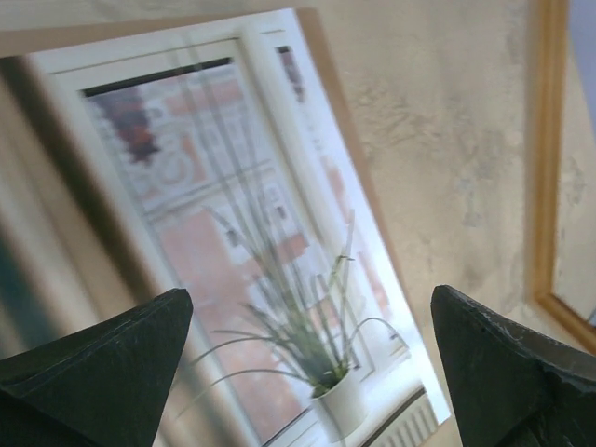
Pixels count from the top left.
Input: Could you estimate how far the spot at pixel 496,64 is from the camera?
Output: I'd estimate 46.7 cm.
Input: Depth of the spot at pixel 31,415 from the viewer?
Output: The camera is 7.2 cm from the spot at pixel 31,415.
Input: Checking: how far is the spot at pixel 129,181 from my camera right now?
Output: Somewhere near 25.4 cm.
